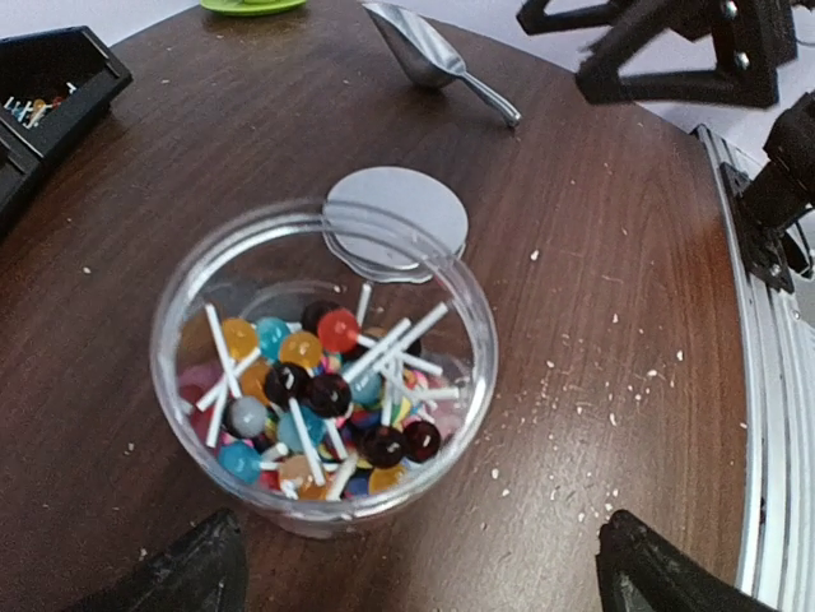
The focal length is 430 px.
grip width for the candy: 1.4 centimeters
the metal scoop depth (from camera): 31.6 centimeters
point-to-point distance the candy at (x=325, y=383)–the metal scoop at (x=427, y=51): 31.4 centimeters
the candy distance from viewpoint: 12.1 centimeters
